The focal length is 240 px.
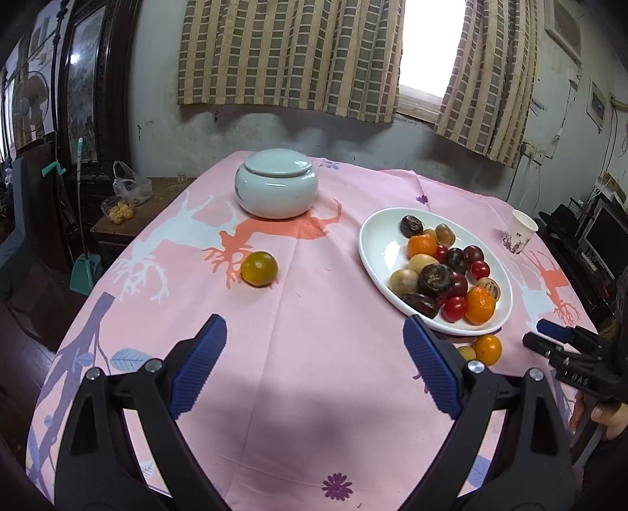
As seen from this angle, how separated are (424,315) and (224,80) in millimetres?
981

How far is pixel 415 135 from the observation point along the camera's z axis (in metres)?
0.896

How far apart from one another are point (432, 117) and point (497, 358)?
3.228 ft

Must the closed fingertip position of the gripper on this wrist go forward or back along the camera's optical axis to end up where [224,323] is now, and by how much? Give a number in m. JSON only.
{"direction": "back", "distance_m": 0.019}

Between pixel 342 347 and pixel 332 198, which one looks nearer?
pixel 342 347

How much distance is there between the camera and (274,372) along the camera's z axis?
195 millimetres

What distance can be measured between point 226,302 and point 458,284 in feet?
0.901

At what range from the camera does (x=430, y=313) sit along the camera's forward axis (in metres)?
0.226

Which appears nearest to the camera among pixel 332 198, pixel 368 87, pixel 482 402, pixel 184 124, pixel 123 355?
pixel 482 402

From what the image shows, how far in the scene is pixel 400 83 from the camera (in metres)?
0.804

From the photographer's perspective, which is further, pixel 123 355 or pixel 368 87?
pixel 368 87

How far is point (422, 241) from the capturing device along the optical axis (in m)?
0.313

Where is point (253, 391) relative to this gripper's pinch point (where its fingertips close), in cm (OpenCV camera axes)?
(-5.2, 8.7, 4.6)

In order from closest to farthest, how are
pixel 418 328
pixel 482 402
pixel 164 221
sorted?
pixel 482 402 < pixel 418 328 < pixel 164 221

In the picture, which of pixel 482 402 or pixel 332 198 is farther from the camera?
pixel 332 198

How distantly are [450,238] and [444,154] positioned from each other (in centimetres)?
79.4

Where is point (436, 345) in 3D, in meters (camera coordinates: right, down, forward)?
(0.049, 0.038, 0.082)

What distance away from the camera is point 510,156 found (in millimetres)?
737

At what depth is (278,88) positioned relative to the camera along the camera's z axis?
0.797 m

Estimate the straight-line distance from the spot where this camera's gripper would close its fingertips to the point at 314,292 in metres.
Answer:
0.143

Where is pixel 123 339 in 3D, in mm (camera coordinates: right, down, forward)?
(-190, 90, 172)

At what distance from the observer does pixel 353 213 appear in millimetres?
402

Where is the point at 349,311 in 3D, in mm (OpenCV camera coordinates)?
(39, 68, 259)

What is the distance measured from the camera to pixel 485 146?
720mm

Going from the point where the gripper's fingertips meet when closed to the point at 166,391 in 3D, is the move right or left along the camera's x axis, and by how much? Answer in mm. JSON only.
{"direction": "left", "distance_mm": 49}

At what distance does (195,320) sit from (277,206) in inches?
8.05

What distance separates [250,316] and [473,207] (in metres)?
0.570
